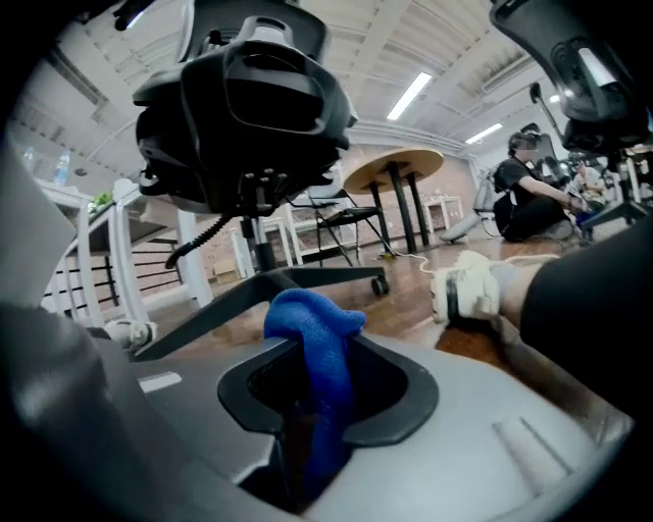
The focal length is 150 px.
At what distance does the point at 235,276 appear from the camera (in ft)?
6.560

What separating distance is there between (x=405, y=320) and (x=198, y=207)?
0.676 metres

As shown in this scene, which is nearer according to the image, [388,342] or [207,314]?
[388,342]

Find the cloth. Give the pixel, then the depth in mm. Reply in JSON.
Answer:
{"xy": [311, 335], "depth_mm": 88}

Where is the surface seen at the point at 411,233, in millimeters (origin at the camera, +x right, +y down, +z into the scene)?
(679, -180, 1159)

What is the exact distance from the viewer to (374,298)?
48.7cm

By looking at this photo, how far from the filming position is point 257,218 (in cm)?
37.0

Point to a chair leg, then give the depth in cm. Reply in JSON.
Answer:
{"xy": [254, 295], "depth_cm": 32.6}

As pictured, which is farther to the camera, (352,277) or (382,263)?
(382,263)

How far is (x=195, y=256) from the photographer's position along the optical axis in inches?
21.90

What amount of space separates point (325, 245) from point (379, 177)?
71.18 inches

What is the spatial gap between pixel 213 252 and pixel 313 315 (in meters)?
3.253

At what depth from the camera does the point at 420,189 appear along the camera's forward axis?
3.260m

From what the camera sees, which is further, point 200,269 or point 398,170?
point 398,170

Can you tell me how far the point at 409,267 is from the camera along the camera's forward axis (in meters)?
0.752

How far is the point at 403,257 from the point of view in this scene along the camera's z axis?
3.541ft

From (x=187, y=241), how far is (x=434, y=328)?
90.7 cm

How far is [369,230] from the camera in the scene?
3.212 metres

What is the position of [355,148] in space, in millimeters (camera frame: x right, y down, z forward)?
(636, -2512, 3135)
